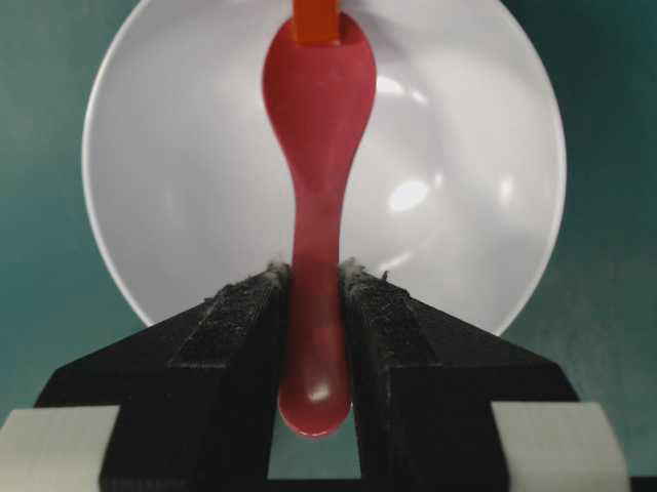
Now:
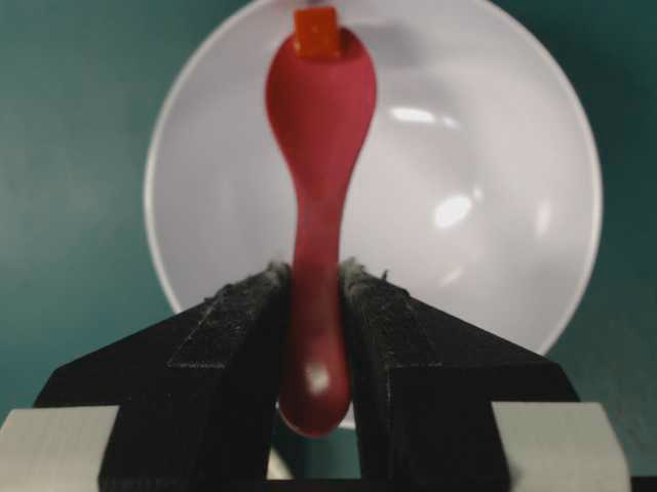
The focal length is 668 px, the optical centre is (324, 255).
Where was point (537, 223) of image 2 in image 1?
[499, 205]
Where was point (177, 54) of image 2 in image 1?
out of view
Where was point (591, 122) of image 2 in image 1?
[566, 87]
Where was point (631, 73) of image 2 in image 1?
[614, 37]
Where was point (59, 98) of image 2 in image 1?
out of view
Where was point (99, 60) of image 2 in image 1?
out of view
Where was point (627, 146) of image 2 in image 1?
[600, 115]
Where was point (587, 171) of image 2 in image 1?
[555, 165]
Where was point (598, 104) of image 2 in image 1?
[576, 68]
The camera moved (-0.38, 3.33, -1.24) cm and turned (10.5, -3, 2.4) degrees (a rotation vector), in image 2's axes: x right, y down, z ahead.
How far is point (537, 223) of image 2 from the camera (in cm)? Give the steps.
Same point in image 1: (499, 205)
Lens distortion: small
Corrected for the turn = (499, 205) rotated by (-10.5, 3, -2.4) degrees = (538, 320)
Shift in y = 320 - 223 = 97 px
Pixels from centre = 320 - 255 = 65 px
Depth = (focal length * move down - pixels from centre * move ahead) / shift = (668 * 3.33 - 65 * (-1.24)) / 97 = (2224.44 - (-80.6)) / 97 = 2305.04 / 97 = 23.8 cm
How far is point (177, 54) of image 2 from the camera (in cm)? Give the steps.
Same point in image 1: out of view, so can't triangulate
Depth by eye: about 30.2 cm
